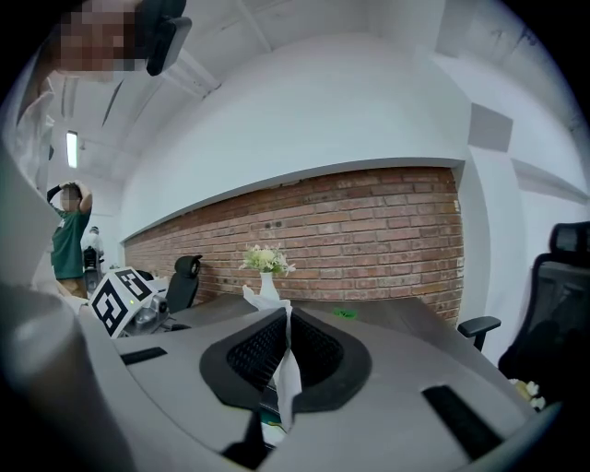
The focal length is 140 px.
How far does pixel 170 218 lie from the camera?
3.592 ft

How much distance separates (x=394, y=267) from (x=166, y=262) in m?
2.041

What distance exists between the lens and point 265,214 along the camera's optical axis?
32.88 inches

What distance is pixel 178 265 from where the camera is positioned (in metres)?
0.875

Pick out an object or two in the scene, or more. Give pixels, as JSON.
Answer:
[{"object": "tissue", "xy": [282, 370]}]

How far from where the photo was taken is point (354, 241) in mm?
671

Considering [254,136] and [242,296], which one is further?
[242,296]

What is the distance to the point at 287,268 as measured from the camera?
0.605 metres

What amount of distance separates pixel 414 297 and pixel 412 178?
0.616 metres

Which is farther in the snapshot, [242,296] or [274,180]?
[242,296]

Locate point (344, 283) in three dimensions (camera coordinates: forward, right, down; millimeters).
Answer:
(681, 271, 229)

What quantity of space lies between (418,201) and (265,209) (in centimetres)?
85.8

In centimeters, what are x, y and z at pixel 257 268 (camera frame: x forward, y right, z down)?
(61.6, -15.6, 13.4)

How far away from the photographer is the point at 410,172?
0.568 meters

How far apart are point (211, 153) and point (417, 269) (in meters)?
1.462

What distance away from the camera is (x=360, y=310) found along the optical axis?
1.804ft

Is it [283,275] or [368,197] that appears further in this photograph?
[283,275]

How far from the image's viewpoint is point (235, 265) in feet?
2.971
